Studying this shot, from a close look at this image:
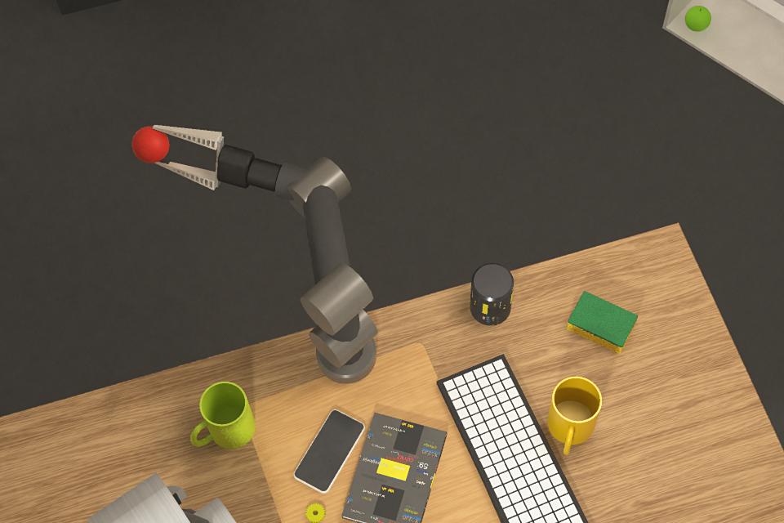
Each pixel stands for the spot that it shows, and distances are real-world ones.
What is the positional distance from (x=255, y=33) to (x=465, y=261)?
890mm

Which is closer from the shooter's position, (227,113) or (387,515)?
(387,515)

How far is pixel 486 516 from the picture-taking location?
2.215 m

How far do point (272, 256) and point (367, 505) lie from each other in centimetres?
115.3

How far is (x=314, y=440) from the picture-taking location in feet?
7.471

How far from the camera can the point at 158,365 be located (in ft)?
10.279

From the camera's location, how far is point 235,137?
3.419 metres

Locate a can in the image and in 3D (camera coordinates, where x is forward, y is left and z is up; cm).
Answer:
[491, 294], at (228.2, -17.1, -5.7)

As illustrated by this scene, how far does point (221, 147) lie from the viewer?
234.6 centimetres

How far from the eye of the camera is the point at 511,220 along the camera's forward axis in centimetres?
328.4

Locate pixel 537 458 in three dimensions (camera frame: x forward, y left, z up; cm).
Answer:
(224.1, -24.7, -33.4)

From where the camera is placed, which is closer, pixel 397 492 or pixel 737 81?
pixel 397 492

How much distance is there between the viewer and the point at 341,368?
2308mm

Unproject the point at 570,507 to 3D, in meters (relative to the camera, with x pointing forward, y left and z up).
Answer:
(2.201, -0.297, -0.410)

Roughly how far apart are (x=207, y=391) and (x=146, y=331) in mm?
1004

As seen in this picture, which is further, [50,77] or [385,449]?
[50,77]

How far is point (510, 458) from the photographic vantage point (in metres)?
2.246

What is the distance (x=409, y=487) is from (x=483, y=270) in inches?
15.58

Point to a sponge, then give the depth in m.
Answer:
[602, 322], 2.334 m
